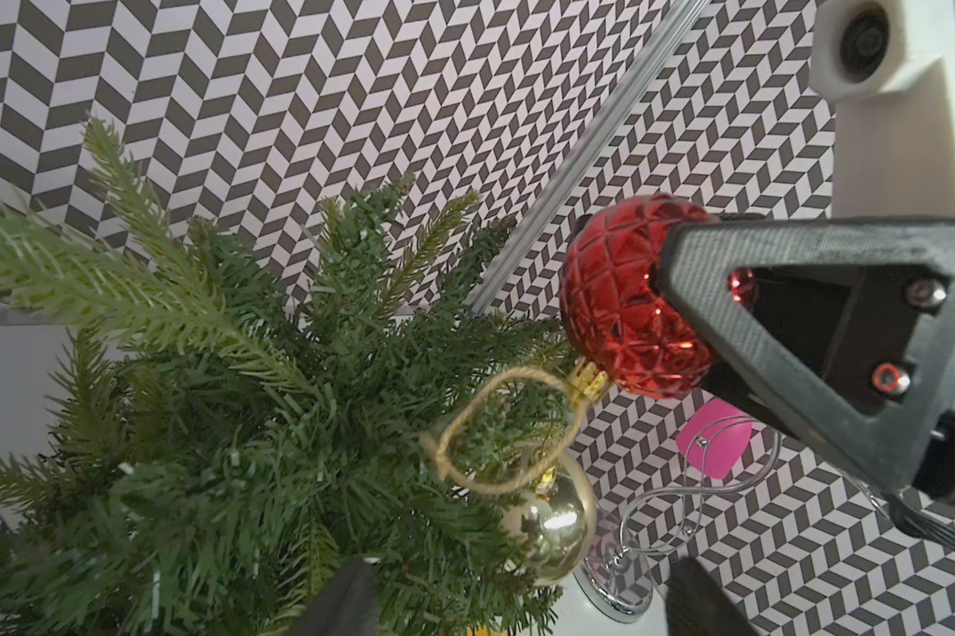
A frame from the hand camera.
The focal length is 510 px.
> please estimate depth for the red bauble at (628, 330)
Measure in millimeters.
Around 132 mm.
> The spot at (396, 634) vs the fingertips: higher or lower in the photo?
Lower.
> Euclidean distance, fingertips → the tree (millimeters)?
Around 103 mm.
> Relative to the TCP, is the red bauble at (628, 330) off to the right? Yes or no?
Yes.
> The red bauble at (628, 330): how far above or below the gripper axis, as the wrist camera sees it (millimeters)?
Up by 16 mm.
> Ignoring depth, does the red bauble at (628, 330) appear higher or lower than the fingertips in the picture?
Higher.
